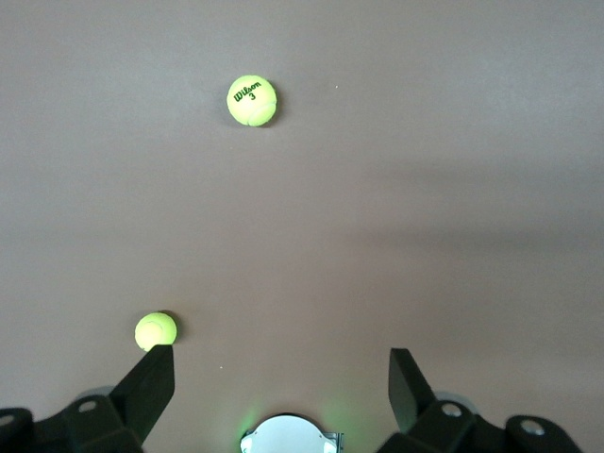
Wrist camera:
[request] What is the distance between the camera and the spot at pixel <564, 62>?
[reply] about 20.3 inches
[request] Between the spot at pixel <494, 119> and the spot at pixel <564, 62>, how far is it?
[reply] about 4.6 inches
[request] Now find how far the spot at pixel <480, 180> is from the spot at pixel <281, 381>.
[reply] about 19.6 inches
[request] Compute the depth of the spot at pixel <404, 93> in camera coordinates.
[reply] about 21.1 inches
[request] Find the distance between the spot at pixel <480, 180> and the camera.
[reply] about 22.3 inches
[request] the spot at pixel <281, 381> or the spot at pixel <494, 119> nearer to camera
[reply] the spot at pixel <494, 119>
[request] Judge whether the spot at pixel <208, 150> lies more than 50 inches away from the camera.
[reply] no
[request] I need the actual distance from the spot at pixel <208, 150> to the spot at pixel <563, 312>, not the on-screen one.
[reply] about 25.7 inches
